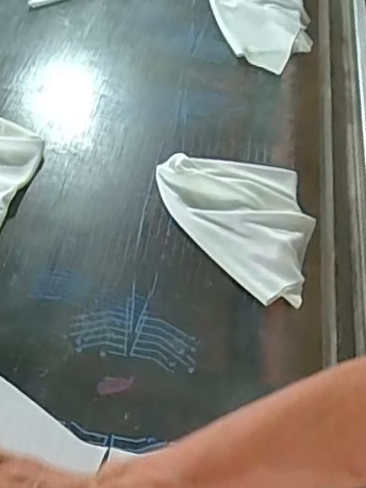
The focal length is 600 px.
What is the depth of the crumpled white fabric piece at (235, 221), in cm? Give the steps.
Opposite edges: (173, 220), (314, 220)
Physical span ≈ 15.5 cm
Span in the image = 314 - 173 = 141 px
Depth = focal length * physical span / span in the image = 600 * 15.5 / 141 = 66.0 cm
